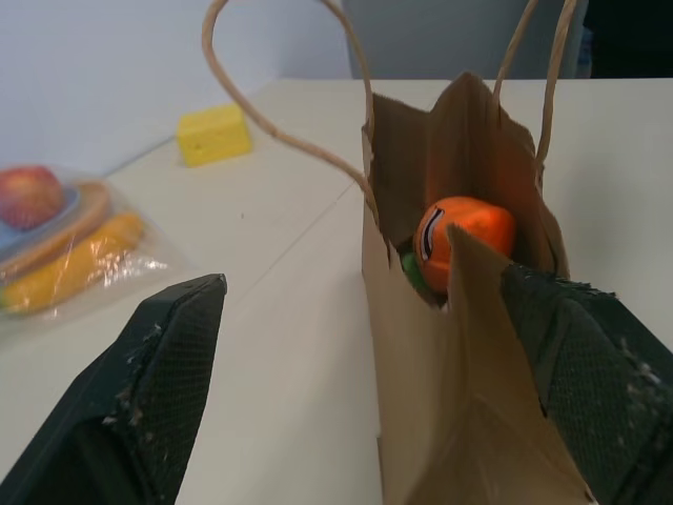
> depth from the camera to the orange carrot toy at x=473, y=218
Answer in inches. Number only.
8.6
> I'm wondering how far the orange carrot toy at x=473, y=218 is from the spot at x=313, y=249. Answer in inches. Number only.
8.4
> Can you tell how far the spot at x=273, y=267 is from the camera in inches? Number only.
15.7
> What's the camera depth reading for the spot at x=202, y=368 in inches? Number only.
3.3
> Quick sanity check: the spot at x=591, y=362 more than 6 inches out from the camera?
no
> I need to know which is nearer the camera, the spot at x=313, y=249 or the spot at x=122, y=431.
spot at x=122, y=431
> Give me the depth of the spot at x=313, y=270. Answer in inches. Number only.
15.2
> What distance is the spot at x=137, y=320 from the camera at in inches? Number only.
2.8
